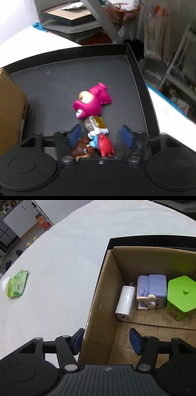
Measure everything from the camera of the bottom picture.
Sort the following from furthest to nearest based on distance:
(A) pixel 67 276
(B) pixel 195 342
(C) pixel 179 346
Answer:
(A) pixel 67 276 → (B) pixel 195 342 → (C) pixel 179 346

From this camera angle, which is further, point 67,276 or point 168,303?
point 67,276

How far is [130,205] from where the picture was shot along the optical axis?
0.354m

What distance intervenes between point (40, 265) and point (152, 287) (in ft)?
1.250

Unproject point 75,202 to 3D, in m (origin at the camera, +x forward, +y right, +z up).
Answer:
(1.123, -0.290, 1.111)

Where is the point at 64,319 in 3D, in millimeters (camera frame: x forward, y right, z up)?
(259, -73, -45)

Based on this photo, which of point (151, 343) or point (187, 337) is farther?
point (187, 337)

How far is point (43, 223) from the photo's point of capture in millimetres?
1637

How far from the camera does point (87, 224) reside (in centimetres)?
39.5

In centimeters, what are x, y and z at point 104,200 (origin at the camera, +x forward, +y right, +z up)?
(45.0, 1.9, 44.9)

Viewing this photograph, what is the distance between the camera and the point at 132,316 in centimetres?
19.5

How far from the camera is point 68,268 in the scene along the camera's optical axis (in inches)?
12.78

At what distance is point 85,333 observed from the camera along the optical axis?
0.127 m

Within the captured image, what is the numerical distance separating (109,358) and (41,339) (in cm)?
12.9

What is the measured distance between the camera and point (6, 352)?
310 millimetres

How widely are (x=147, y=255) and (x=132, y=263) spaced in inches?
1.03

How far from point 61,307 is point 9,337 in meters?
0.245

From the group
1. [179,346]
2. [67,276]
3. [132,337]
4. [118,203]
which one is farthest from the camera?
[118,203]

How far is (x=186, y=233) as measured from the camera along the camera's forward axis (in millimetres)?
221

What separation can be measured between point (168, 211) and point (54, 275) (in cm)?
40.2

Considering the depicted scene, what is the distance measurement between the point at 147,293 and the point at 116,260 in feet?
0.207

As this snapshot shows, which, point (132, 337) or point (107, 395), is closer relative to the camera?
point (107, 395)

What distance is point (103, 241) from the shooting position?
0.315m
